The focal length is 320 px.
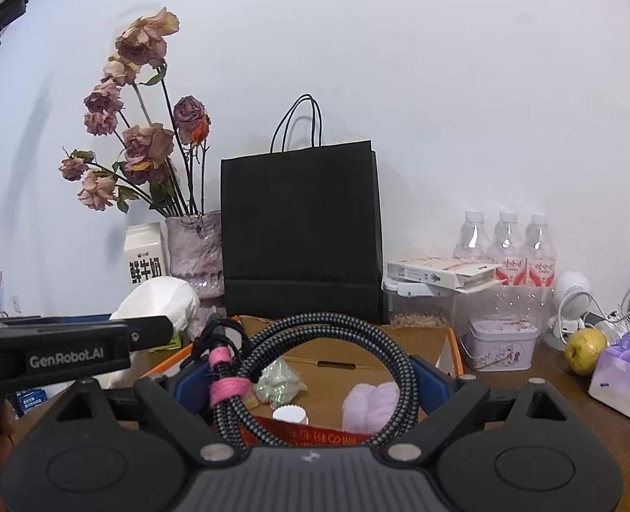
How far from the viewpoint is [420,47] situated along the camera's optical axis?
468mm

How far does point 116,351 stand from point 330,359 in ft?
1.260

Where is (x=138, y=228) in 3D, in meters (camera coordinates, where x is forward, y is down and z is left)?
(0.523, -0.056, 0.324)

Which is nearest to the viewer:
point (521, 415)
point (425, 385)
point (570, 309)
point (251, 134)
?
point (521, 415)

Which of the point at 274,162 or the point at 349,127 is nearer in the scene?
the point at 274,162

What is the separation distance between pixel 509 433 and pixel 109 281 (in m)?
0.936

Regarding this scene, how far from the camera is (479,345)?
39.5 centimetres

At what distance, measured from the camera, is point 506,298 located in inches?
17.77

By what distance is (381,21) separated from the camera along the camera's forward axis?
47.6 cm

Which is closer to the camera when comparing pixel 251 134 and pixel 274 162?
pixel 274 162

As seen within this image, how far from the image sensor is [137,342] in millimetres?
128

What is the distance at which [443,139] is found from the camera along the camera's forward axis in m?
0.492

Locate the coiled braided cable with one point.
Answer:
(324, 361)

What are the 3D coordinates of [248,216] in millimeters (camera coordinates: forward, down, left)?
(492, -63, 105)

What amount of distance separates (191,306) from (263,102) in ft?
1.614

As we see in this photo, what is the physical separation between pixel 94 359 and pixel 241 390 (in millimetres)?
60

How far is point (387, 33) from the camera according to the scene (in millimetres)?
479

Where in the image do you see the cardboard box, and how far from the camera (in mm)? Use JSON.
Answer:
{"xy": [415, 344], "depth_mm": 416}

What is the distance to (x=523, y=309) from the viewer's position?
44.4 cm
